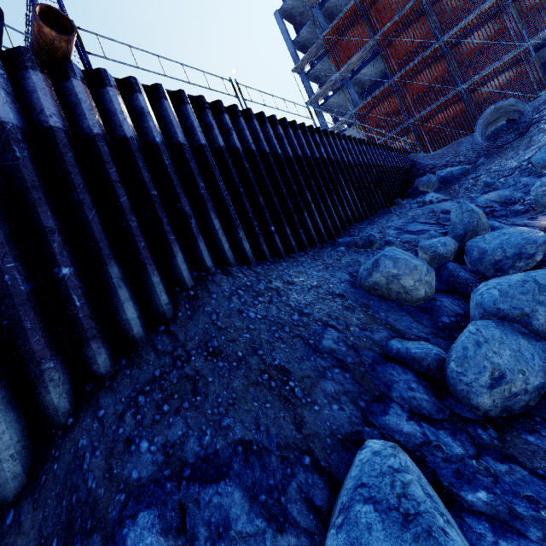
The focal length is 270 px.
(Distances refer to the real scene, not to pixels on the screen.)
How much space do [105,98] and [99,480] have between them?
5305 mm

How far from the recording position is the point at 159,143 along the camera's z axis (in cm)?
487

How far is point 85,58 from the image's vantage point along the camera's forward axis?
183 inches

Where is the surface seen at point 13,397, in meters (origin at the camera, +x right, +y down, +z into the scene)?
(-2.71, 1.30, 2.85)

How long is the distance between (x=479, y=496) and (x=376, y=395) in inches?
44.4

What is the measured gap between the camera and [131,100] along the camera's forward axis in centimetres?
485

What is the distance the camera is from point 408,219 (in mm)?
9312

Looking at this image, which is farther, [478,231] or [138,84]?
[478,231]

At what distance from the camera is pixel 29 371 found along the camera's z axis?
117 inches

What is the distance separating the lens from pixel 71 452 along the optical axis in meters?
2.76

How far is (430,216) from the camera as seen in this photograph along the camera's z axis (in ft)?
30.5

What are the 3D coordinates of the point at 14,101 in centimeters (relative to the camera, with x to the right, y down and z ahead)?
(-345, -228, 365)

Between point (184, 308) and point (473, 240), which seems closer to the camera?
point (184, 308)

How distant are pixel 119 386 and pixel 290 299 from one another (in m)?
2.63

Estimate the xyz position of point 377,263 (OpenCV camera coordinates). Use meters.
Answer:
(1.72, -0.16, 4.50)

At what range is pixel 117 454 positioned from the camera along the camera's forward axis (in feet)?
8.83

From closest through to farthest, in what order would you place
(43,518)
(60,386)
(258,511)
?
1. (258,511)
2. (43,518)
3. (60,386)

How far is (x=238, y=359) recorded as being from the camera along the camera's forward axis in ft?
11.5

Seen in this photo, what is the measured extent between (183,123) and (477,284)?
6.53 metres

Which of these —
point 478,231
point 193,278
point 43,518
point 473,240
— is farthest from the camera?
point 478,231

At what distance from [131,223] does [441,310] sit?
498cm

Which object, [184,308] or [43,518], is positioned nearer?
[43,518]

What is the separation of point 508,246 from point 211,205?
5.79 m
